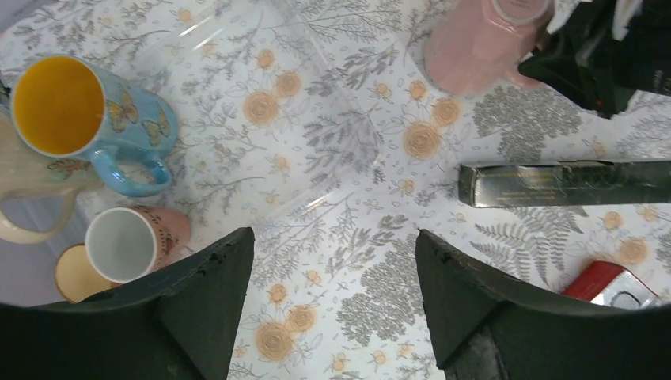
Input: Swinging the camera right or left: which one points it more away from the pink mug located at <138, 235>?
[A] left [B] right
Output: [B]
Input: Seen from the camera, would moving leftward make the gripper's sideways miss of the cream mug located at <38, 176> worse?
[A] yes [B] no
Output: [B]
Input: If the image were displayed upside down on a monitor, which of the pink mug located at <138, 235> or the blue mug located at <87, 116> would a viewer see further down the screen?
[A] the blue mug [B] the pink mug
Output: [A]
